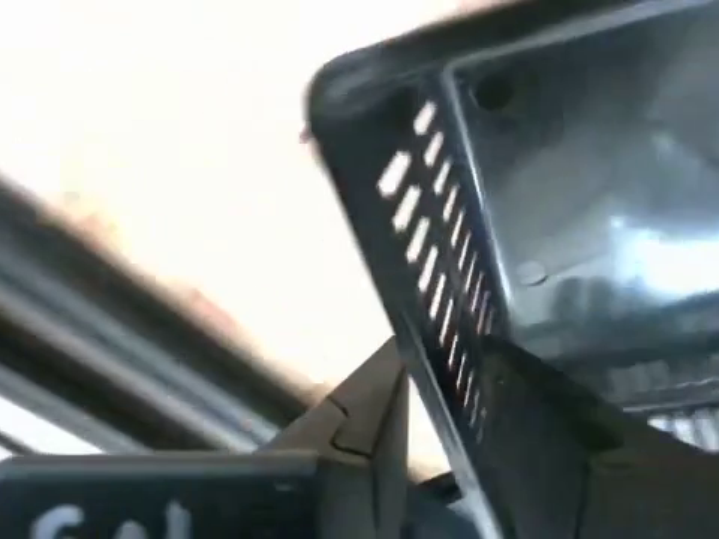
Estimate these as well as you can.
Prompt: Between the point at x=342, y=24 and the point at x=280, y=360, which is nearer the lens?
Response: the point at x=342, y=24

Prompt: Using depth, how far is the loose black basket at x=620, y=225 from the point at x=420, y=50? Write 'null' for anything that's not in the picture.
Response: roughly 8.6cm

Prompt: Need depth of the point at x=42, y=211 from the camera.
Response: roughly 15.0cm

